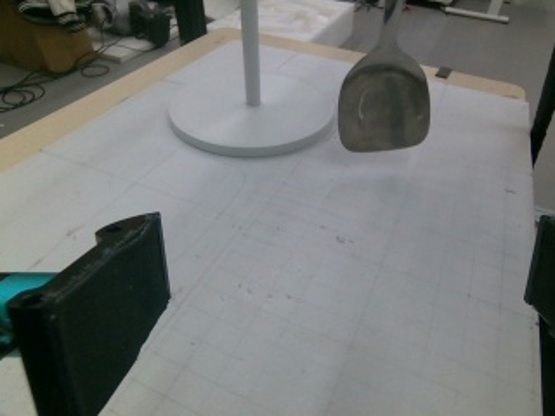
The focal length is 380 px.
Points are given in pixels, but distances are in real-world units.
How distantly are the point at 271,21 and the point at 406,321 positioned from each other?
83.63 inches

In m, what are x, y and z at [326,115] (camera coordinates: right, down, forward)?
(0.062, -0.116, 0.466)

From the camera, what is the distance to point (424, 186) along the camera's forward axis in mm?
382

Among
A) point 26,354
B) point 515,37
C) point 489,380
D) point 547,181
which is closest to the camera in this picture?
point 26,354

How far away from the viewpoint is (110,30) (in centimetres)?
226.4

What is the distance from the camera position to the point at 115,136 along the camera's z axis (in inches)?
17.67

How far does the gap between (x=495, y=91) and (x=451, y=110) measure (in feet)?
0.469

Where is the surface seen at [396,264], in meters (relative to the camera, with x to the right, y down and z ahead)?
(0.100, 0.047, 0.308)

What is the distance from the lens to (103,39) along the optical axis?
2235 millimetres

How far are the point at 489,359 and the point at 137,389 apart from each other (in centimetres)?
23.2

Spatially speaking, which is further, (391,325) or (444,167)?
(444,167)

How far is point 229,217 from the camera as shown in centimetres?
35.0

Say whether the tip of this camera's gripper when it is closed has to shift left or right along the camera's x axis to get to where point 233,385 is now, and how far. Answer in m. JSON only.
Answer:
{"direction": "left", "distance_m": 0.047}

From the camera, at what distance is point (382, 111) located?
352mm

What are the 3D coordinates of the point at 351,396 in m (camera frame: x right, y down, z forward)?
(0.047, 0.118, 0.232)

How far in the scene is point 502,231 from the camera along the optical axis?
33.4cm

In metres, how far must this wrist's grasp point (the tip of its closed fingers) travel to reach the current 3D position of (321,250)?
0.210

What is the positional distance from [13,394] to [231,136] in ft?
0.956

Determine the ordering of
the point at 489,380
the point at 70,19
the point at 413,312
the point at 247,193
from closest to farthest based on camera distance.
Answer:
the point at 489,380
the point at 413,312
the point at 247,193
the point at 70,19

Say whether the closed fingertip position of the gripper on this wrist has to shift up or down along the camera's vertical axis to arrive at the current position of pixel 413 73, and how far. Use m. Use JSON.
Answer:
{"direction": "up", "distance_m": 0.130}

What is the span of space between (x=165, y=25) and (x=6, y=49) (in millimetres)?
792

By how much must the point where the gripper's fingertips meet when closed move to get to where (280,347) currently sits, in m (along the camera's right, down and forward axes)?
(-0.017, 0.088, 0.145)

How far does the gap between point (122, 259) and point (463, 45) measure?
9.569 ft

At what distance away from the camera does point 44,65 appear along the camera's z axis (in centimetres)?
194.3

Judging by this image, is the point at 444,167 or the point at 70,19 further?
the point at 70,19

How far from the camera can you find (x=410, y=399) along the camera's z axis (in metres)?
0.229

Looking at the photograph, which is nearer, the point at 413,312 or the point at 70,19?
the point at 413,312
